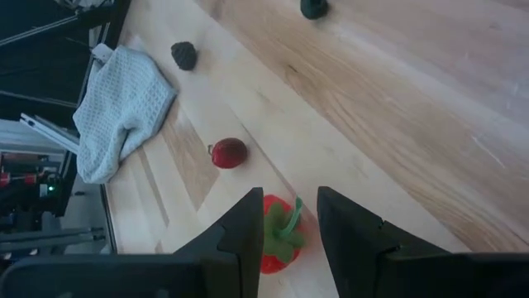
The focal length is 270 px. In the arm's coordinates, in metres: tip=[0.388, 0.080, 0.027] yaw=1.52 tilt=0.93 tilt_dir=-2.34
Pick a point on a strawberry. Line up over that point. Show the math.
Strawberry: pixel (277, 236)
Where the gripper would land: (342, 198)
Error right in the image ~ -0.021 m
Error up in the image ~ -0.018 m
Image right, in the arm's axes = (cos(yaw), sin(yaw)) = (cos(1.52), sin(1.52)) = (0.051, 0.999)
Image up, in the arm's axes = (-sin(yaw), cos(yaw)) = (-0.999, 0.051)
Move = error right * image right + error up * image up = -0.021 * (0.051, 0.999) + (-0.018) * (-0.999, 0.051) = (0.017, -0.022) m
Target = tip + move = (0.388, 0.080) + (0.017, -0.022) = (0.405, 0.058) m
Distance to move = sqrt(0.017**2 + (-0.022)**2) = 0.028 m
Lined up already (within 0.02 m)? 0.028 >= 0.02, so no
